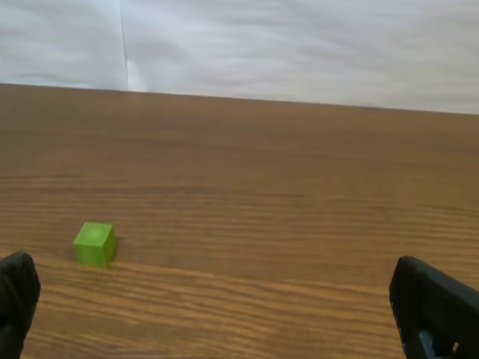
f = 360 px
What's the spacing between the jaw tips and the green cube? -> My estimate: 9.3 inches.
